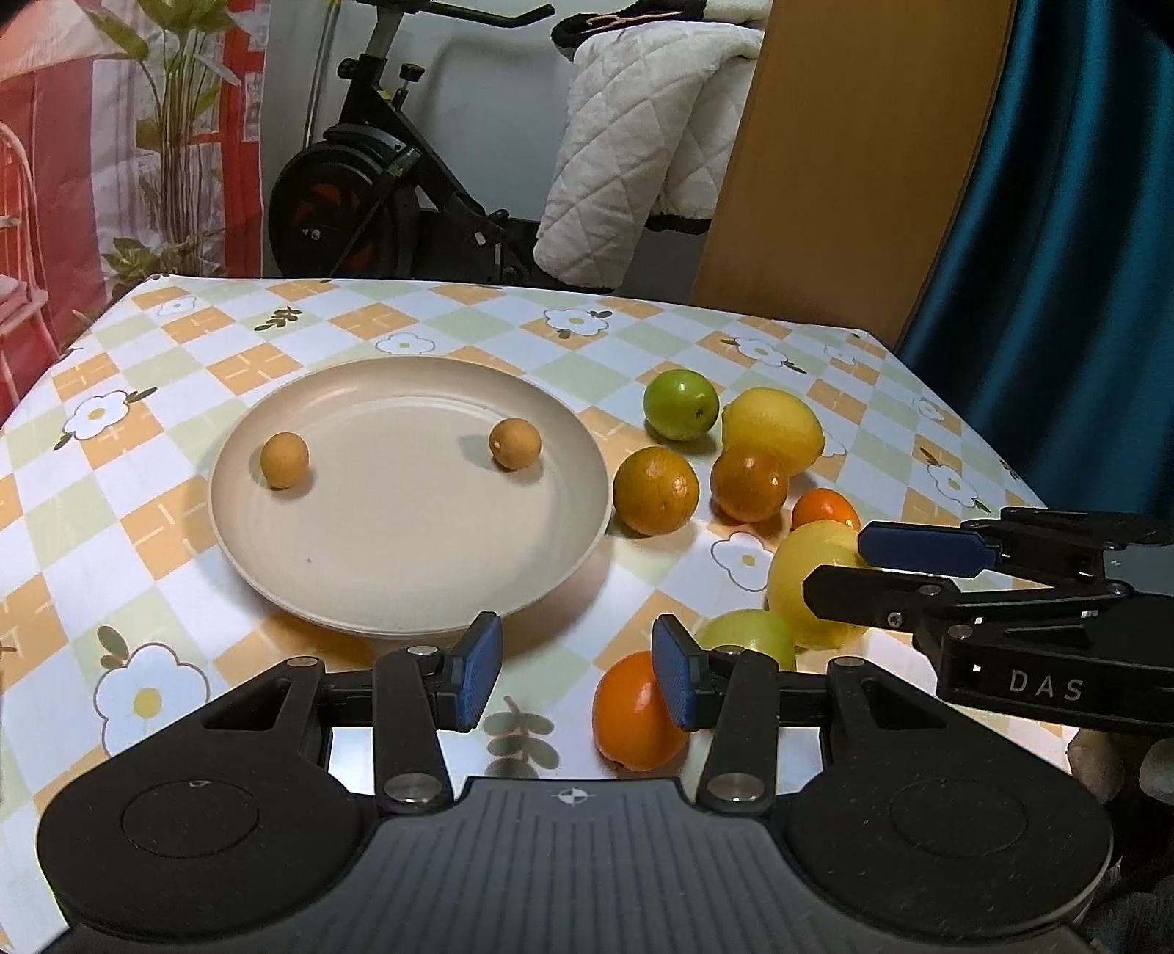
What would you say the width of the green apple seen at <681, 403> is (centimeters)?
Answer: 4.9 cm
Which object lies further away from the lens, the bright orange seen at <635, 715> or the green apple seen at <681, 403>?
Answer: The green apple
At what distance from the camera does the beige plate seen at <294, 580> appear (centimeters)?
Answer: 21.3 cm
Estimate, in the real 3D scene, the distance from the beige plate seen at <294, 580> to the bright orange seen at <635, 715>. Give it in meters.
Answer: 0.154 m
